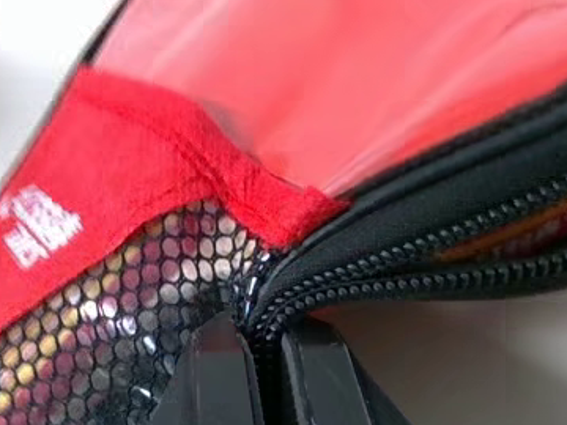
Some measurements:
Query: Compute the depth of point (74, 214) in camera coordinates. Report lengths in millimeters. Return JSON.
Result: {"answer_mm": 121}
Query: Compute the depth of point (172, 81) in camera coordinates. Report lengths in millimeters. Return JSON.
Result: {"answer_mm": 137}
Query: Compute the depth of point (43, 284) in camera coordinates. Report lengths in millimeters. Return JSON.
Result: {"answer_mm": 118}
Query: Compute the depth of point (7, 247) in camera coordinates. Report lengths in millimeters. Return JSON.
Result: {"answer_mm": 131}
